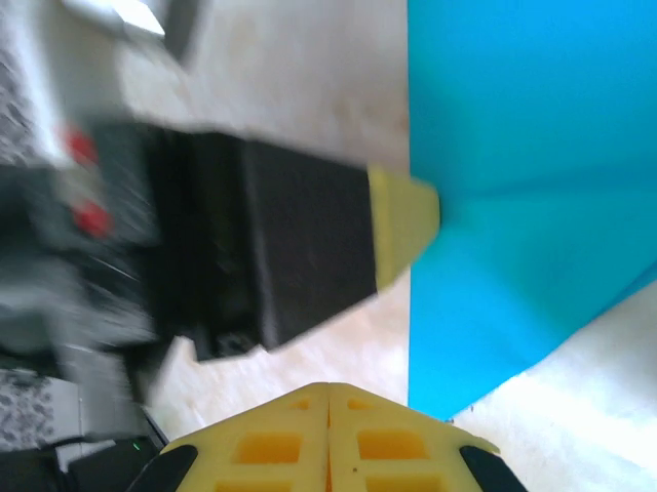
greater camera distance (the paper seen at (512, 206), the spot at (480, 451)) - The paper seen at (512, 206)
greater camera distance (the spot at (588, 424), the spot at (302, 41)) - The spot at (302, 41)
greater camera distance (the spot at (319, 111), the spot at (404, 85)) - The spot at (319, 111)
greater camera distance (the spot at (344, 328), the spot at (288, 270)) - The spot at (344, 328)
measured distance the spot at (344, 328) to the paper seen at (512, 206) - 0.09 meters
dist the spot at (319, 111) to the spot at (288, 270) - 0.11 meters
